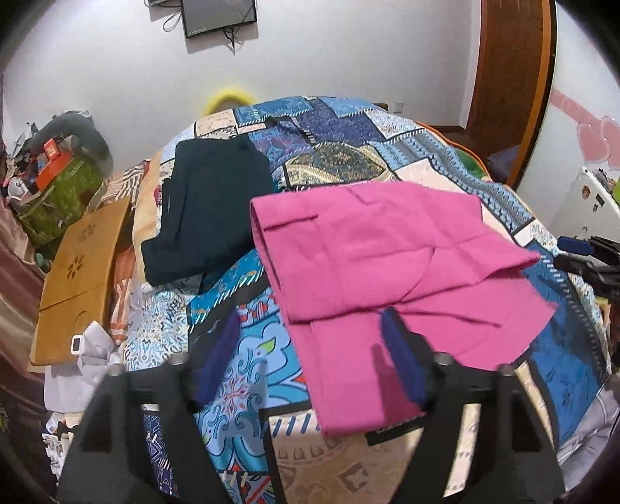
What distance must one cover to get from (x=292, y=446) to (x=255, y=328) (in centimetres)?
11.1

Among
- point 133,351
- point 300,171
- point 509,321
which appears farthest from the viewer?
point 300,171

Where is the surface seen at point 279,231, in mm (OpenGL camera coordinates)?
(-26, 16, -195)

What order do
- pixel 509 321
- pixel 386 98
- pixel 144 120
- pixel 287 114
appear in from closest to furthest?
1. pixel 509 321
2. pixel 287 114
3. pixel 144 120
4. pixel 386 98

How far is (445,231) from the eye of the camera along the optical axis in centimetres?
20.9

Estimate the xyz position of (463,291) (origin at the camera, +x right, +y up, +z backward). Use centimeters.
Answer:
(13.1, -3.5, -17.1)

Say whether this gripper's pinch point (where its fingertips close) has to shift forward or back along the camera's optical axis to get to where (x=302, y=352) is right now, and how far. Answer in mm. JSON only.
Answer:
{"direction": "forward", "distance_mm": 22}

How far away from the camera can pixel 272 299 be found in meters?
0.210

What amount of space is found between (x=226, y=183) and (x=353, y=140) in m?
0.370

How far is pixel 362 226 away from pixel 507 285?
0.555 ft

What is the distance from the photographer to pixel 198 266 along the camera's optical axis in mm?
328

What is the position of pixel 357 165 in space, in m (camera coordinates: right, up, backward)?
(0.092, 0.166, -0.439)

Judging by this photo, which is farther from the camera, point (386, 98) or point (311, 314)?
point (386, 98)

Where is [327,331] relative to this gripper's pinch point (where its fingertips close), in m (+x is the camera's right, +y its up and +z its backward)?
(0.012, -0.019, -0.023)

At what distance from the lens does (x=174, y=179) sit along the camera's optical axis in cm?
39.7

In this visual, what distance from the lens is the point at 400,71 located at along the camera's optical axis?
133.9cm

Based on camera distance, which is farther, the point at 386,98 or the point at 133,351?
the point at 386,98

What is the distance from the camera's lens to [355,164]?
435mm

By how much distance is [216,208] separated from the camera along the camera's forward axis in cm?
37.0

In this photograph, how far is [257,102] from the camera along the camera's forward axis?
49.80 inches

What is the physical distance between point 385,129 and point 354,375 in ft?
2.072

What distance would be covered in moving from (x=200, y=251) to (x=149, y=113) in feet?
4.433

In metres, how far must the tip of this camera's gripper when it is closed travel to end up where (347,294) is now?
0.049

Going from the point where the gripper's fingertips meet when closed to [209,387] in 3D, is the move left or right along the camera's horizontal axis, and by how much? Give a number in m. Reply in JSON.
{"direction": "left", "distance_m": 0.036}

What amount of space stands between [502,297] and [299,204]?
0.212 m

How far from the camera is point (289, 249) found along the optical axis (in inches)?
7.50

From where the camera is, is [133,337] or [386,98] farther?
[386,98]
